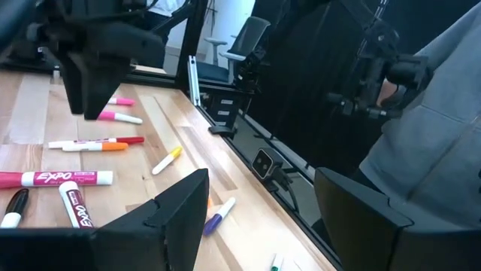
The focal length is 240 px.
Operator: Give the end-effector-frame move to the blue-capped marker at <211, 225>, all three parts.
Robot: left: 5.0cm / down: 15.7cm / forward: 15.9cm
Operator: Give the end-effector-frame move to the green marker at <278, 259>, all three parts.
Robot: right: 3.5cm / down: 19.3cm / forward: 13.9cm
Operator: Could you tell me how far to the left or right the red cap at <136, 139> is from the fingers?
Robot: left: 19.7cm
Operator: What depth would a depth sensor at the camera report for the red cap at <136, 139>?
Robot: roughly 42.6cm
